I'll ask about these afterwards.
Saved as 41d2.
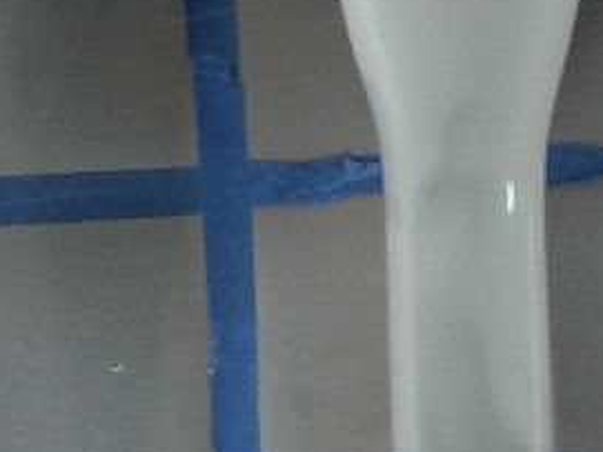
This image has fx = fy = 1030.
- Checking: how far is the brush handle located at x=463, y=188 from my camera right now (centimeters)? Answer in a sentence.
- Relative to the camera, the brush handle located at x=463, y=188 sits at a depth of 14.4 cm.
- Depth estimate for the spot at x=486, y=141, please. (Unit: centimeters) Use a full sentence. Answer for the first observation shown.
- The distance from the camera to the spot at x=486, y=141 comes out to 14.3 cm.
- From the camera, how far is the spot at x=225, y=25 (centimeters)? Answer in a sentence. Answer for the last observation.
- From the lens, the spot at x=225, y=25 is about 20.7 cm away.
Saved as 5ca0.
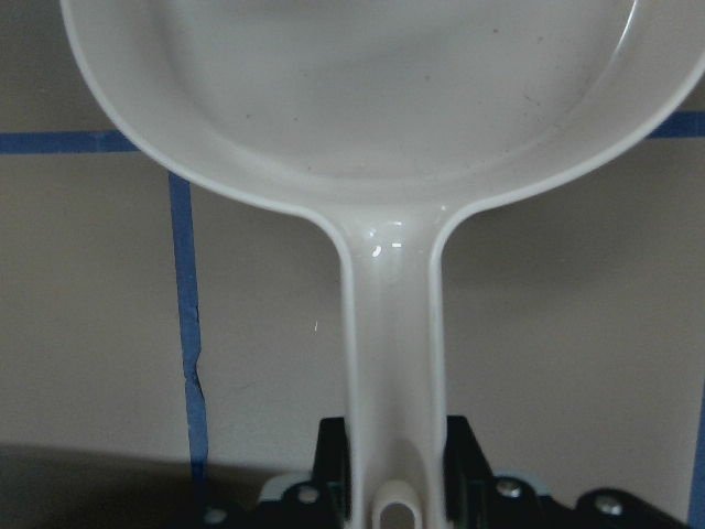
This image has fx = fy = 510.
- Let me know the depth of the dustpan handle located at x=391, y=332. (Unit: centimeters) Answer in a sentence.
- The range from the camera to the dustpan handle located at x=391, y=332 is 14.7 cm.
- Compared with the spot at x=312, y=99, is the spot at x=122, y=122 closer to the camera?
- yes
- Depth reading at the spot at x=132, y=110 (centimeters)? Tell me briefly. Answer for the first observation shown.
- The depth of the spot at x=132, y=110 is 21.1 cm.
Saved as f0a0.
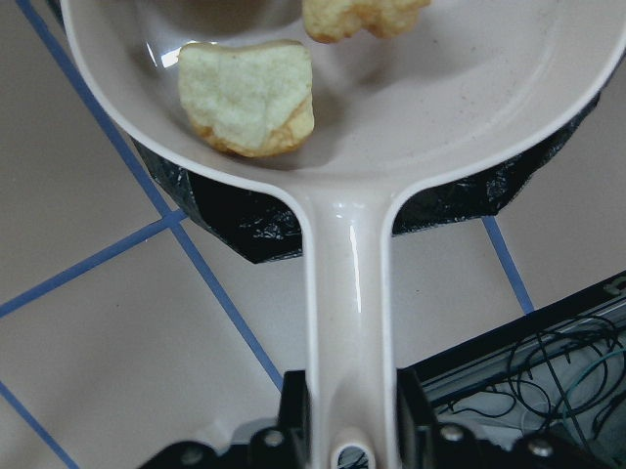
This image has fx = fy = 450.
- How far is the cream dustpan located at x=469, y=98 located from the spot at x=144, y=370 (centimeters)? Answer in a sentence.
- From the cream dustpan located at x=469, y=98 to the spot at x=144, y=370 it is 39.5 cm.
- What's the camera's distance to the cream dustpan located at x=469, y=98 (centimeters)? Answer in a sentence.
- From the lens, the cream dustpan located at x=469, y=98 is about 19.8 cm away.
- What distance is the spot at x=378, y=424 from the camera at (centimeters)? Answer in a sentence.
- The spot at x=378, y=424 has a depth from the camera of 13.3 cm.
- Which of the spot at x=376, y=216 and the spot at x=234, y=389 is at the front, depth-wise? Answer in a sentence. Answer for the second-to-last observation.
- Between the spot at x=234, y=389 and the spot at x=376, y=216, the nearer to the camera turns out to be the spot at x=376, y=216.
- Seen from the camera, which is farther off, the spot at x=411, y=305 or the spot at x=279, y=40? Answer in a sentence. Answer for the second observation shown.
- Measured from the camera, the farther of the spot at x=411, y=305 and the spot at x=279, y=40 is the spot at x=279, y=40.
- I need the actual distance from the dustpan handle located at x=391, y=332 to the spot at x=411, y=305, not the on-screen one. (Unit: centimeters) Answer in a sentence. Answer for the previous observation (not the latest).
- Measured point to point, the dustpan handle located at x=391, y=332 and the spot at x=411, y=305 are 1.0 cm apart.
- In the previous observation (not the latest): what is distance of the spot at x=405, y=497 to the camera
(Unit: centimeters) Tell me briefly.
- The camera depth at the spot at x=405, y=497 is 13.8 cm.
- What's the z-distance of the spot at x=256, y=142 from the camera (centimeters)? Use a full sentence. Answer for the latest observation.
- The distance from the camera to the spot at x=256, y=142 comes out to 19.3 cm.
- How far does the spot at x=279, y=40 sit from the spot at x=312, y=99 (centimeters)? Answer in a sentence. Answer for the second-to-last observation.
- The estimated distance from the spot at x=279, y=40 to the spot at x=312, y=99 is 2.7 cm.
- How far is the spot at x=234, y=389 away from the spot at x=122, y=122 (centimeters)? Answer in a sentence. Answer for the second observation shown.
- The spot at x=234, y=389 and the spot at x=122, y=122 are 14.0 cm apart.
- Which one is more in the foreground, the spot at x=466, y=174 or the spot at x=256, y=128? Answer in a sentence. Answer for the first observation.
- The spot at x=466, y=174 and the spot at x=256, y=128 differ in depth, and the closer of them is the spot at x=466, y=174.
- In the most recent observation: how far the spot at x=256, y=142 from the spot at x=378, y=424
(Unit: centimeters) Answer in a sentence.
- The real-world distance between the spot at x=256, y=142 and the spot at x=378, y=424 is approximately 12.0 cm.
